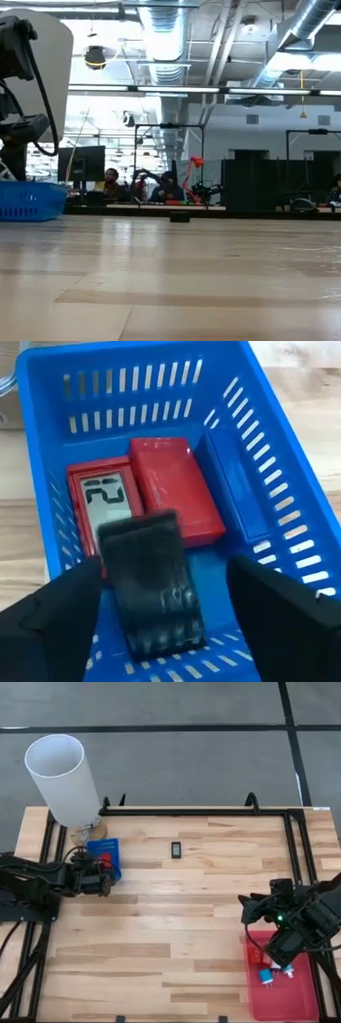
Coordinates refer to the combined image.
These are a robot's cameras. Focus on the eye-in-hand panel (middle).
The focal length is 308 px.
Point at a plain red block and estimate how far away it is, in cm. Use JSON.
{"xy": [174, 493], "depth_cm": 15.7}
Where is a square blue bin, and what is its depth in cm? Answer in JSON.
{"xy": [252, 483], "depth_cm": 15.7}
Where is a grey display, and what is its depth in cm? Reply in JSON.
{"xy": [102, 502], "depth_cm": 16.1}
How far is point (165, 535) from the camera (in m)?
0.137
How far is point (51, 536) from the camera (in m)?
0.110
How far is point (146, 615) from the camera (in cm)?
13.0
